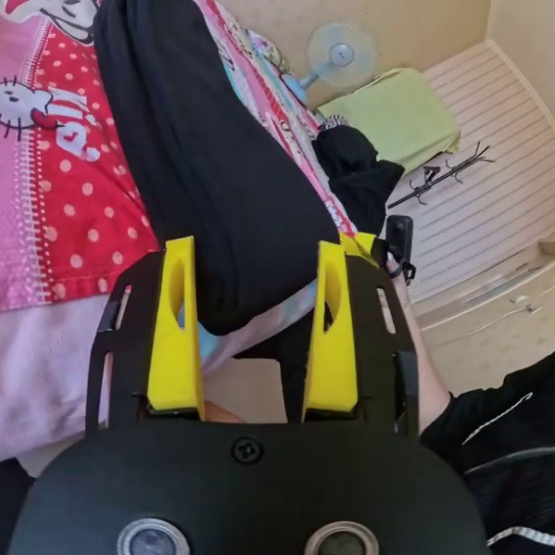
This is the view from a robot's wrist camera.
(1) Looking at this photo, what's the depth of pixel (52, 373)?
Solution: about 11.1 centimetres
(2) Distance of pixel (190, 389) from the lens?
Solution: about 6.6 centimetres
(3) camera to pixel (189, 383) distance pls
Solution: about 6.8 centimetres
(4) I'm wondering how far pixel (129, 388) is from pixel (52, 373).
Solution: about 10.3 centimetres
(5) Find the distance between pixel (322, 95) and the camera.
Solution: about 229.6 centimetres
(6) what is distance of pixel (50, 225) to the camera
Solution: about 12.0 centimetres
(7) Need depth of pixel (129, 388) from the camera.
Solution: about 6.4 centimetres
